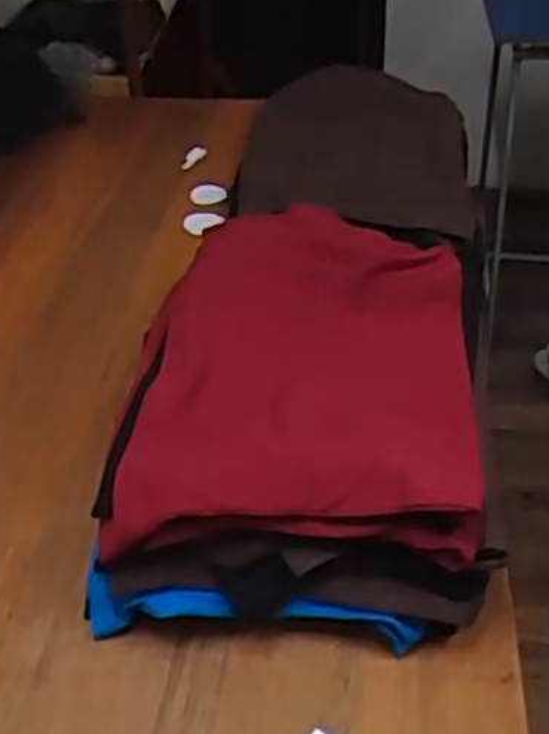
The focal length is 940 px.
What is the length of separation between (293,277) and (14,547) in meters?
0.415

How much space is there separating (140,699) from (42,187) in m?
0.800

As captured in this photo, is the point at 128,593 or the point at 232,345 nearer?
the point at 128,593

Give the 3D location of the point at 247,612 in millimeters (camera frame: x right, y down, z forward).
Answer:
(-24, 212, 816)

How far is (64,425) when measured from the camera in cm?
105.3

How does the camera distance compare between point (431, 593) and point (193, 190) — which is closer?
point (431, 593)

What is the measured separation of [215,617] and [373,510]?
17.0 centimetres

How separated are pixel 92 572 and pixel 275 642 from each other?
6.80 inches

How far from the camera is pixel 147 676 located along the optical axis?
2.642ft

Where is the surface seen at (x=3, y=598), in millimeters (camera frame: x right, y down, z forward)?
(-249, 212, 867)

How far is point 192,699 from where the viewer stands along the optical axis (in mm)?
789

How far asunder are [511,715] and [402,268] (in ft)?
1.697

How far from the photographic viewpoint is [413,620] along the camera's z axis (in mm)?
800

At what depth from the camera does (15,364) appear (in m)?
1.149

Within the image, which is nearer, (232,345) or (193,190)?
(232,345)

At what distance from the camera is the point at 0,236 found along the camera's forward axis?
51.03 inches

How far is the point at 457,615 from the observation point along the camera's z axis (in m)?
0.803

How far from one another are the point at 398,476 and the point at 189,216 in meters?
0.707

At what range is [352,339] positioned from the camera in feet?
3.281

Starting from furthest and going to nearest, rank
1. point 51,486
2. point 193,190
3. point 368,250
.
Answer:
1. point 193,190
2. point 368,250
3. point 51,486

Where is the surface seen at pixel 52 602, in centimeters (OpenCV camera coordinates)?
(-20.2, 21.4, 86.1)

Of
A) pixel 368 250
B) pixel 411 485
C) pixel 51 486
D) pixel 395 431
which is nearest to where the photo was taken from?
pixel 411 485

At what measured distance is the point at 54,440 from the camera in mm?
1032
